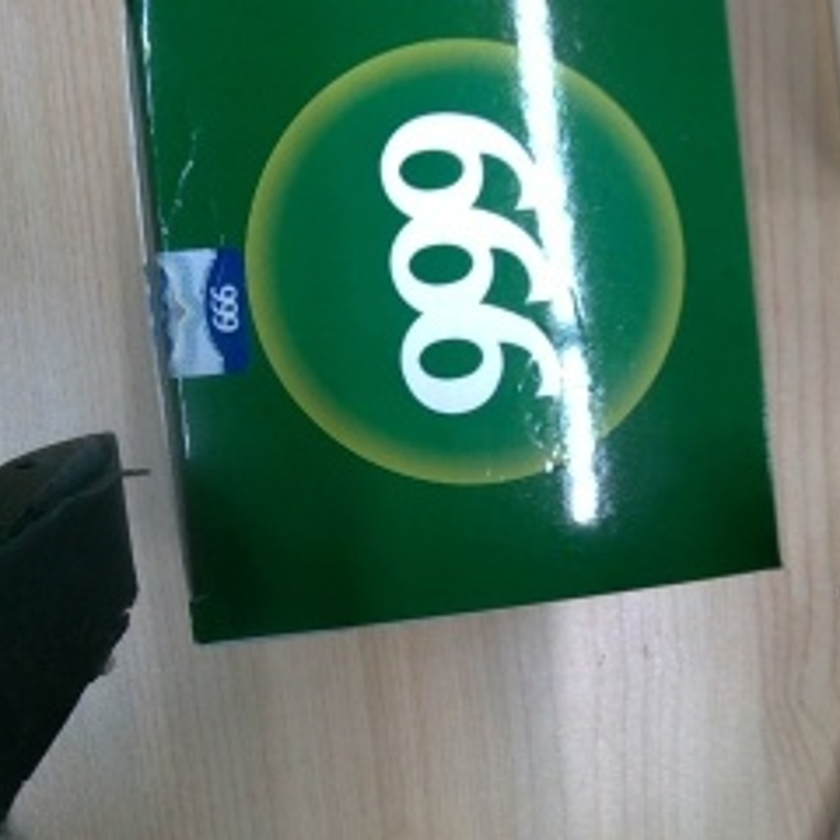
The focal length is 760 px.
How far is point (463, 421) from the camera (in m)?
0.09
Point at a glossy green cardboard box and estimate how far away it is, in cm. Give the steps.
Pixel: (456, 316)
Endpoints: (159, 322), (748, 263)
Size in pixels = √((748 - 159)² + (322 - 263)²) = 592 px
Real size ≈ 7.3 cm
Distance = focal length × real size / size in pixels = 760 × 7.3 / 592 = 9.4 cm
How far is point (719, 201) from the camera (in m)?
0.10
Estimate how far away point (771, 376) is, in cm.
17.5
